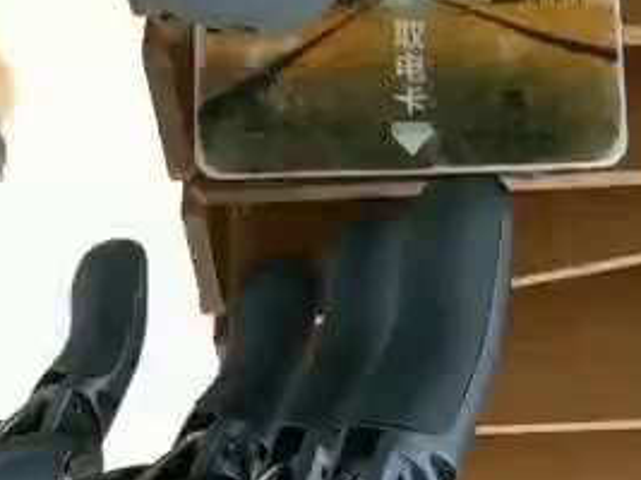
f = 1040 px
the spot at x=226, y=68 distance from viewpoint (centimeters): 13.8
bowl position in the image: no bowl visible
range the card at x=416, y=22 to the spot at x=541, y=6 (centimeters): 1.6
